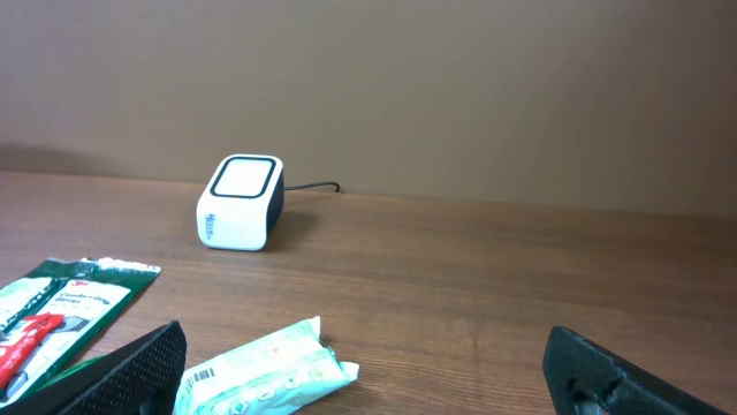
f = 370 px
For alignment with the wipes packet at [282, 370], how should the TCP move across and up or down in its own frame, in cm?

The lateral and vertical move bringing the gripper in line with the wipes packet at [282, 370] is 6.0 cm left and 14.6 cm down.

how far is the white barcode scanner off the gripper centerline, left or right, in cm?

Laterally, the white barcode scanner lies away from the gripper tips by 15.1 cm left.

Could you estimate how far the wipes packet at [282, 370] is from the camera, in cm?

From where the picture was taken, the wipes packet at [282, 370] is about 26.6 cm away.

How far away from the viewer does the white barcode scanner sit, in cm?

The white barcode scanner has a depth from the camera of 45.4 cm.

